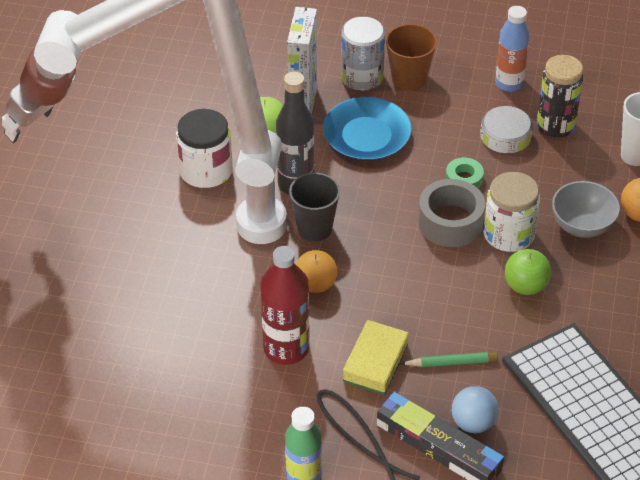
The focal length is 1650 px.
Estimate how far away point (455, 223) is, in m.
2.57
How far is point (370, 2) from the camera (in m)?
2.99
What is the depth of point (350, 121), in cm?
278.4
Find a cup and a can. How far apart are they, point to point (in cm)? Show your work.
Cup: at (314, 205), depth ~ 262.8 cm
Can: at (506, 129), depth ~ 272.6 cm
Offset across the image ~ 34.2 cm
Depth offset = 272.6 - 262.8 = 9.8 cm
Distance = sqrt(offset across the image**2 + depth offset**2) = sqrt(34.2**2 + 9.8**2) = 35.6 cm
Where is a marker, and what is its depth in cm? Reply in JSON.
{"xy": [453, 359], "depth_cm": 243.7}
